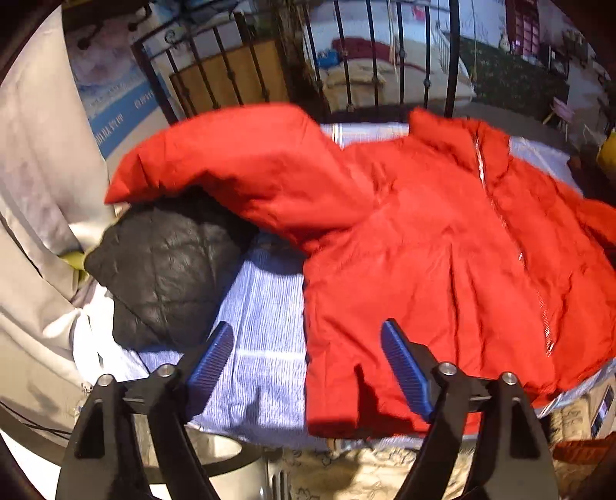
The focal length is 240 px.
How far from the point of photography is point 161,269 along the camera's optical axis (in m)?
0.23

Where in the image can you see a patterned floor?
(347, 473)

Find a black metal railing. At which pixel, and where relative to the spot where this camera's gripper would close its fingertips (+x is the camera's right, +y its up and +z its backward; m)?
[347,58], offset (0.262, 1.361, -0.999)

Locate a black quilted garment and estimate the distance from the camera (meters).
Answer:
[166, 269], 0.233 meters

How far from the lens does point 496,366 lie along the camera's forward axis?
0.14 meters

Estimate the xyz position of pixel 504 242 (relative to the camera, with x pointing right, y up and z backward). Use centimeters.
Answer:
(25.9, 2.0, -23.0)

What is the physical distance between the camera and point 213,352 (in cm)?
8.6

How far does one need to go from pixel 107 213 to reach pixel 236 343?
349 mm

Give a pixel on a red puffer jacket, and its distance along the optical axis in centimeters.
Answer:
[424, 246], 22.7 centimeters

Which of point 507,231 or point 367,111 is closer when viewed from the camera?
point 507,231

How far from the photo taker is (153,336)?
226 mm

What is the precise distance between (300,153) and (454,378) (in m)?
0.24

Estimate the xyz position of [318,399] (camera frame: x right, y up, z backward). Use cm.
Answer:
(0.8, -11.2, -16.4)

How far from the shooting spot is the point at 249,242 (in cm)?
31.0

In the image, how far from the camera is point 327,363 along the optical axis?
0.18 m

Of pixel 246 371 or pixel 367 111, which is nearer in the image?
pixel 246 371

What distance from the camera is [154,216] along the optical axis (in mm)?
284

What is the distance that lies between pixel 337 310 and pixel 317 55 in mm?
1799

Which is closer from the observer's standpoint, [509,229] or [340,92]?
[509,229]

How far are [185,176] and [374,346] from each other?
0.847 ft

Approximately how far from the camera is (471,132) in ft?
1.22

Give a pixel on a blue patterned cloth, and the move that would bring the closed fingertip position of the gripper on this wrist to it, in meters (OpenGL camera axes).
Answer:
(266, 346), offset (-0.047, -0.065, -0.122)
